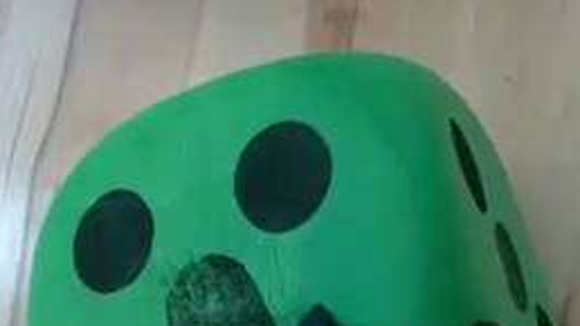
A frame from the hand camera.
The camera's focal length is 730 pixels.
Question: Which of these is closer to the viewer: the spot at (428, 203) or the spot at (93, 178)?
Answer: The spot at (428, 203).

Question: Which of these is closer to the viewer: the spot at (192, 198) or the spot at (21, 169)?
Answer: The spot at (192, 198).

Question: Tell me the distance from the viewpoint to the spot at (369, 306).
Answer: 95 mm.

